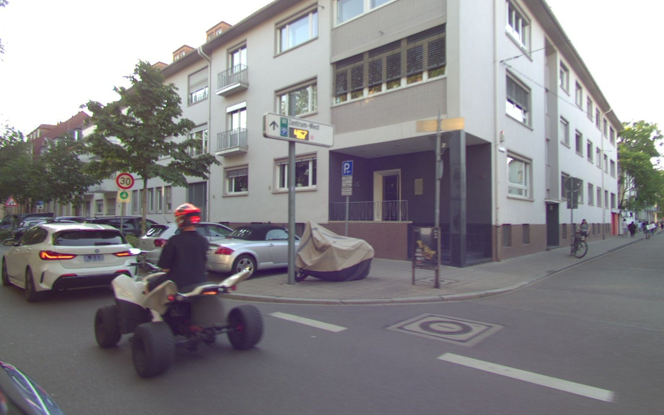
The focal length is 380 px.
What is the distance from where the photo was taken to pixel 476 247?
1338 cm

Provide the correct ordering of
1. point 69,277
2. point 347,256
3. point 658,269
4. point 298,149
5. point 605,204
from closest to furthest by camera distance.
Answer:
point 69,277 < point 347,256 < point 658,269 < point 298,149 < point 605,204

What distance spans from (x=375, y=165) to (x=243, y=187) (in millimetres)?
7099

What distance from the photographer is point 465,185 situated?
11384 millimetres

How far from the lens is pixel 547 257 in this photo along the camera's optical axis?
14.5 meters

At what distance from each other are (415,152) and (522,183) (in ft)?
17.4

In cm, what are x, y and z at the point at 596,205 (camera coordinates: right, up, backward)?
(2009, 13, -2848)

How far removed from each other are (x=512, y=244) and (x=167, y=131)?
43.6 feet

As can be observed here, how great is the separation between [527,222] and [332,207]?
27.0 feet

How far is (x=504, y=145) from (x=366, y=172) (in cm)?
556

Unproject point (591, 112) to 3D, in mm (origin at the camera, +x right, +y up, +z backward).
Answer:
(19389, 6879, -28030)

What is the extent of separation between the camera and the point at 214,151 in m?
20.6

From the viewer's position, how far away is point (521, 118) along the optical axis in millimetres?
16254

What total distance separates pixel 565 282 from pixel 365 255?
488cm

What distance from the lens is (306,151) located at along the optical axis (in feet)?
51.4

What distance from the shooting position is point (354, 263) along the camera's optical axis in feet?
28.6

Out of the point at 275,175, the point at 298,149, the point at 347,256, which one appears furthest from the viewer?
the point at 275,175

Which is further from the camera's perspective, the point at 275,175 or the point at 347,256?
the point at 275,175

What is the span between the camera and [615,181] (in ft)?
120

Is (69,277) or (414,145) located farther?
(414,145)

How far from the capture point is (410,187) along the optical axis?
49.7 ft

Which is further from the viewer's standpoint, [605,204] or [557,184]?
[605,204]

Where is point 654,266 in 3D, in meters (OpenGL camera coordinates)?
(10.58, -1.89, -12.30)
